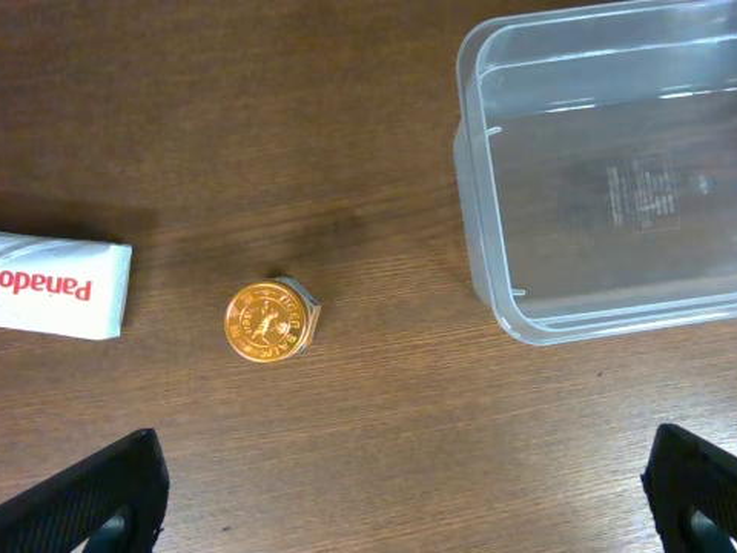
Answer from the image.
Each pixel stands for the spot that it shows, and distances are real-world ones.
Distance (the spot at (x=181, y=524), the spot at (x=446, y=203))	240mm
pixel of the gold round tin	(x=272, y=321)
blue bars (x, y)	not in this picture
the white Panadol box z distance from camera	268mm
